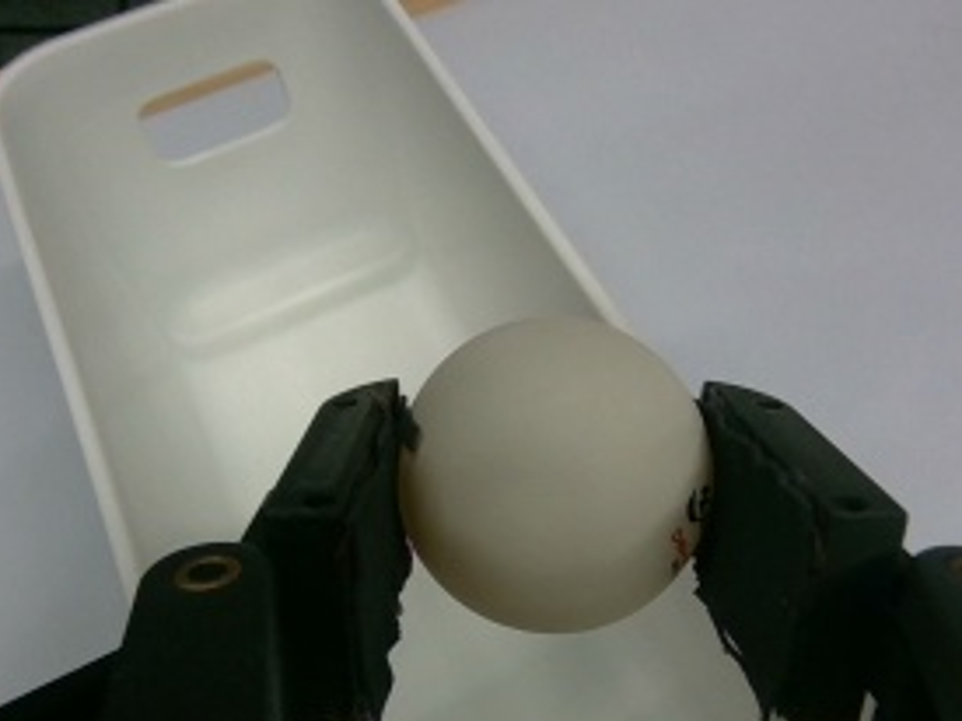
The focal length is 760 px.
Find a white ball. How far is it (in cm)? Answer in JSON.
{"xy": [547, 495], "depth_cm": 8.5}
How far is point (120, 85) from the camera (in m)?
0.194
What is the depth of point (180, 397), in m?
0.238
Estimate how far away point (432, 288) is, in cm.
25.2
